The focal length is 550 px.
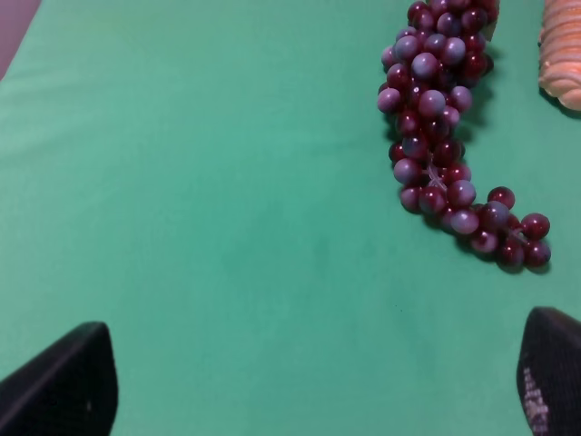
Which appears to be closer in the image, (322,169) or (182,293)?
(182,293)

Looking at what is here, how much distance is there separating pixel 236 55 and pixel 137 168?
0.457 ft

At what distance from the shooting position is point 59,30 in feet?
1.564

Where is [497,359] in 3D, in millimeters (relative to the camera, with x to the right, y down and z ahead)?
(134, 93, 358)

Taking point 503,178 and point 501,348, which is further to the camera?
point 503,178

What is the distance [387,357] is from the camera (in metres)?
0.354

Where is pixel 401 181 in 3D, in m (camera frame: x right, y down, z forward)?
(0.081, -0.024, 0.399)

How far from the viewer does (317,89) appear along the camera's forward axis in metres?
0.466

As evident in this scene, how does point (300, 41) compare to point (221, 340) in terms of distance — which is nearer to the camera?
point (221, 340)

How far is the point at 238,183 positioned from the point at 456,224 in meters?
0.158

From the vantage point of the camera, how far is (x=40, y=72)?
452mm

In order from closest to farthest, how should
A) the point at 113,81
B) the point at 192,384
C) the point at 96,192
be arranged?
1. the point at 192,384
2. the point at 96,192
3. the point at 113,81

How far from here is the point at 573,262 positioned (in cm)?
39.7

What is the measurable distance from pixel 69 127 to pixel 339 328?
0.835 feet

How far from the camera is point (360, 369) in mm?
349

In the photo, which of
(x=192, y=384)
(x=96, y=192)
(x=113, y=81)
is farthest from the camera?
(x=113, y=81)

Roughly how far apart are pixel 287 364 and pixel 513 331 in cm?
15.2

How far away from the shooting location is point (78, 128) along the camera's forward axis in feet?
1.400

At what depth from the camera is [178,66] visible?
467mm

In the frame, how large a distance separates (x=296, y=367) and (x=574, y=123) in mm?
314

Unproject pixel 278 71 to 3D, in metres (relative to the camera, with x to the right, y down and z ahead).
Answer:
(-0.010, -0.123, 0.473)

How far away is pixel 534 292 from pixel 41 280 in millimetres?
331

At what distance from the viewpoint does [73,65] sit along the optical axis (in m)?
0.458
